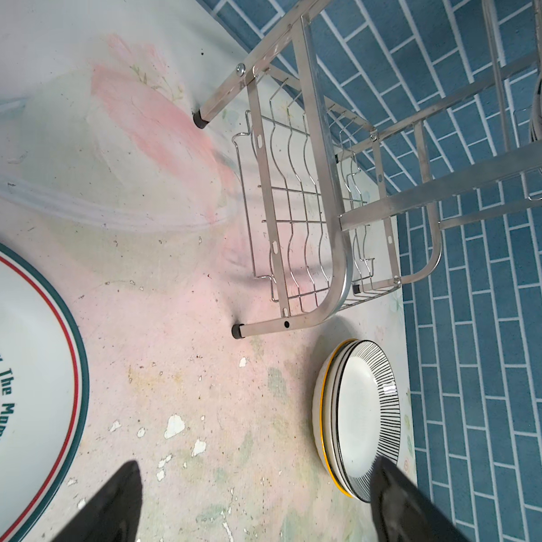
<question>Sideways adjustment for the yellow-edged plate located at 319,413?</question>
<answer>right 7.9 cm</answer>
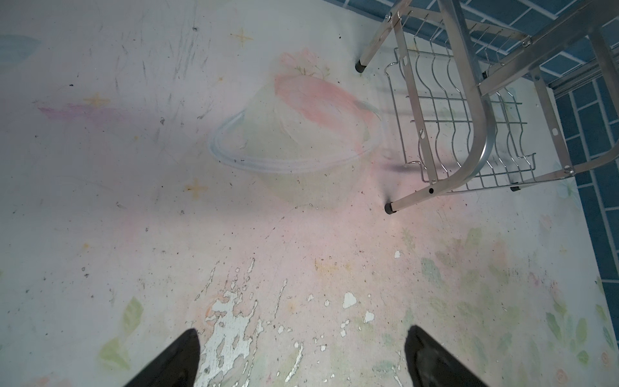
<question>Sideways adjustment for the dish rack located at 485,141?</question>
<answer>right 16.3 cm</answer>
